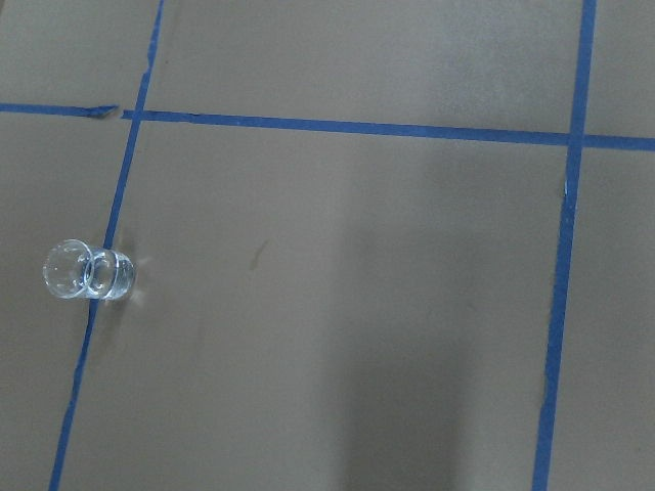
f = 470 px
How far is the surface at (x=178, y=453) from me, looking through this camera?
16.1 inches
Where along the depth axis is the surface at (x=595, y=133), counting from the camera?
14.4 inches
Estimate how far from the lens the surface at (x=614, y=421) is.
13.1 inches
